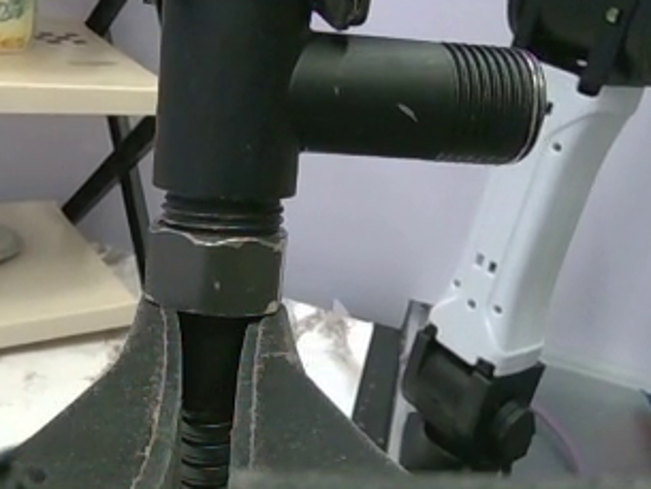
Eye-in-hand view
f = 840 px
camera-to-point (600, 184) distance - 0.836 m
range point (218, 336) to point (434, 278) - 0.796 m
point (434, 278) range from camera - 0.915 m
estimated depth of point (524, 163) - 0.503 m
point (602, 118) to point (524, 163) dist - 0.050 m
